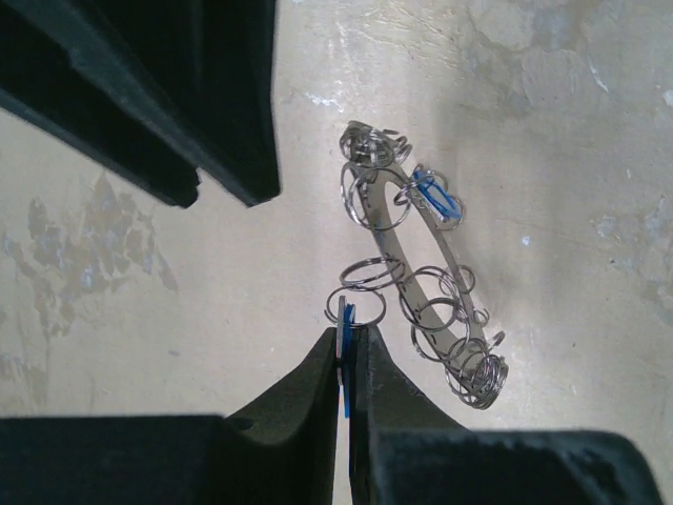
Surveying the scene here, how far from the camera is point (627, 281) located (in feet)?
0.804

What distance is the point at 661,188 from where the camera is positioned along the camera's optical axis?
0.764ft

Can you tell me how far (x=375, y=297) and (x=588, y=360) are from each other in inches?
5.47

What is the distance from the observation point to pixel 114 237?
1.303 ft

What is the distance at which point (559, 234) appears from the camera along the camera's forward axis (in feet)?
0.843

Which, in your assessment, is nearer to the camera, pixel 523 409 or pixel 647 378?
pixel 647 378

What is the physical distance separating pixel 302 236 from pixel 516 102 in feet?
0.543

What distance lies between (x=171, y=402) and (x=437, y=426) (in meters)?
0.365

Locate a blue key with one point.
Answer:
(347, 363)

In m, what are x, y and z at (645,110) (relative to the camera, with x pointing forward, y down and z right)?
(0.232, -0.078, 0.170)

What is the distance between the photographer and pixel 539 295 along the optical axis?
0.870 ft

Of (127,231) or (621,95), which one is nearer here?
(621,95)

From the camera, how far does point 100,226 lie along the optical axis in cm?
40.1

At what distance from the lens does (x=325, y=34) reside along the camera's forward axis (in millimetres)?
301

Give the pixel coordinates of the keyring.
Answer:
[383,217]

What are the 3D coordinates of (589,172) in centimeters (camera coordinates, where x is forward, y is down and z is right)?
(24.7, -4.6, 14.6)

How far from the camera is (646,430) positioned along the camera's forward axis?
0.819 feet

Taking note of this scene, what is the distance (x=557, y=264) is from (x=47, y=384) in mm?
467

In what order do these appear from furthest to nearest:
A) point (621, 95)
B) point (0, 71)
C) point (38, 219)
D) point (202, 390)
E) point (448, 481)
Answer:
point (38, 219), point (202, 390), point (621, 95), point (0, 71), point (448, 481)
